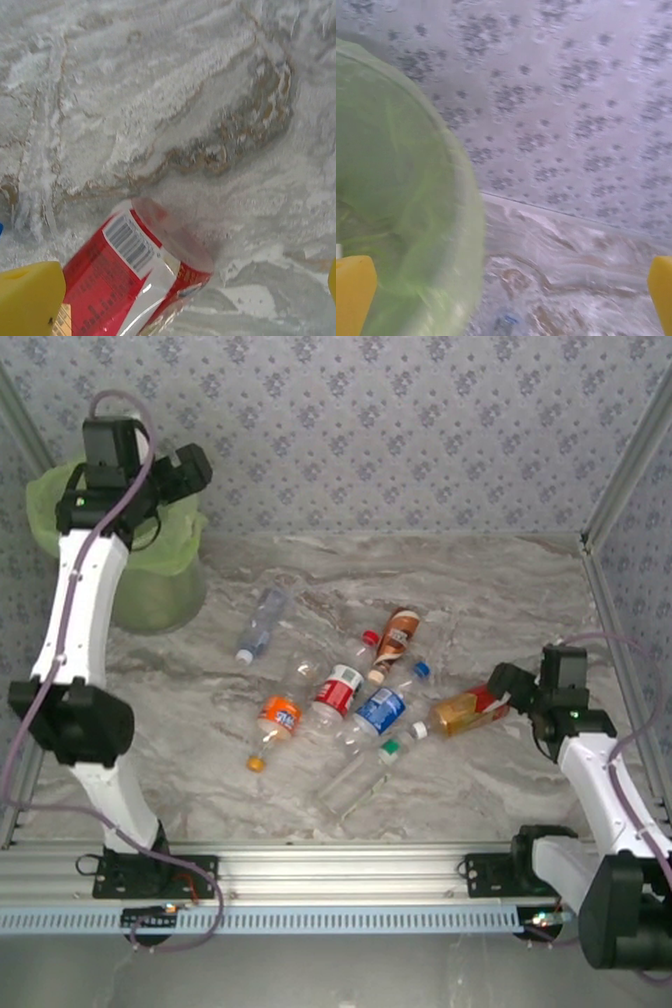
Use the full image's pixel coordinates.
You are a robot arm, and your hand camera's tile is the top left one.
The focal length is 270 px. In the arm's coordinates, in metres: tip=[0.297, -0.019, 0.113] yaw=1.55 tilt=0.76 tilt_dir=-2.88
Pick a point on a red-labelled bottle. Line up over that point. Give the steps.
Red-labelled bottle: at (136, 280)
Spot straight below the gripper: (232, 259)
Error right in the image: about -0.039 m
Error up in the image: about -0.007 m
Image right, in the arm's axes = (cos(yaw), sin(yaw)) = (cos(1.55), sin(1.55)) = (0.021, 1.000)
Image up, in the arm's axes = (-sin(yaw), cos(yaw)) = (-1.000, 0.021)
Move = error right * image right + error up * image up = -0.039 * (0.021, 1.000) + (-0.007) * (-1.000, 0.021) = (0.006, -0.039) m
Target = tip + move = (0.297, -0.019) + (0.006, -0.039) = (0.303, -0.058) m
Length of the move = sqrt(0.006^2 + (-0.039)^2) = 0.039 m
Lined up to begin with (within 0.02 m)? 0.039 >= 0.02, so no
